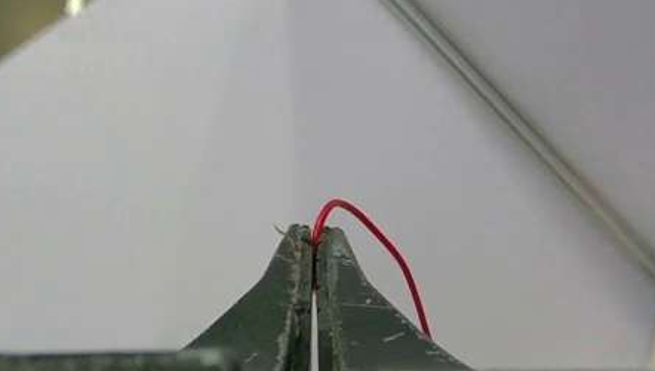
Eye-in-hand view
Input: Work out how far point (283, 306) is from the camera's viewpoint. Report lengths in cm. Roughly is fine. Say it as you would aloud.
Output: Ten centimetres.
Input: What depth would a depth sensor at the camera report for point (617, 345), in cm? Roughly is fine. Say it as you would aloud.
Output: One hundred two centimetres.
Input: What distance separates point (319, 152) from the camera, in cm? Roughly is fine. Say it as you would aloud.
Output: Eighty-seven centimetres.
